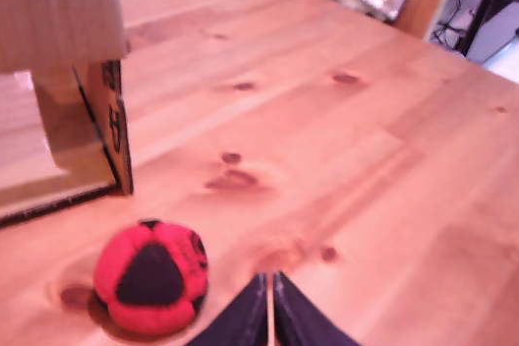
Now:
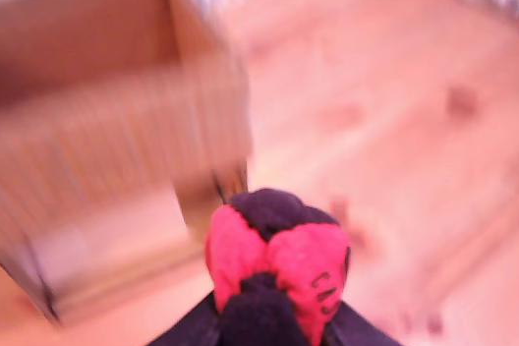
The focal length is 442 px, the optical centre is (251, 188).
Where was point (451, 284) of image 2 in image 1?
[344, 218]
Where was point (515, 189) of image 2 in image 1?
[398, 142]
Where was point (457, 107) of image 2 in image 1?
[343, 81]
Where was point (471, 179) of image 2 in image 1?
[358, 135]
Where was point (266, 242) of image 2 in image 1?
moved
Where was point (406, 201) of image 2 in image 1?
[298, 152]
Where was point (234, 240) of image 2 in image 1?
moved
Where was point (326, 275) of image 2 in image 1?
moved
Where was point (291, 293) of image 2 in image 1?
moved
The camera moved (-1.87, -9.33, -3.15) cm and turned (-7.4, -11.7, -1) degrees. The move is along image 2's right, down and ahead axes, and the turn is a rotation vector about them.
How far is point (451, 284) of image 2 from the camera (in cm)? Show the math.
In image 1: (344, 218)
Lens distortion: small
Without the rotation = (344, 218) rotated by (7.4, 11.7, 1) degrees = (444, 163)
Shift in y = 163 - 284 = -121 px
Pixels from centre = 163 - 188 = -25 px
Depth = (focal length × move down - pixels from centre × move ahead) / shift = (442 × (-9.33) - (-25) × (-3.15)) / (-121) = (-4123.86 - 78.75) / (-121) = -4202.61 / (-121) = 34.7 cm
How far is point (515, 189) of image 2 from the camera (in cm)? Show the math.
In image 1: (398, 142)
Lens distortion: small
Without the rotation = (398, 142) rotated by (7.4, 11.7, 1) degrees = (514, 79)
Shift in y = 79 - 189 = -110 px
Pixels from centre = 79 - 188 = -109 px
Depth = (focal length × move down - pixels from centre × move ahead) / shift = (442 × (-9.33) - (-109) × (-3.15)) / (-110) = (-4123.86 - 343.35) / (-110) = -4467.21 / (-110) = 40.6 cm
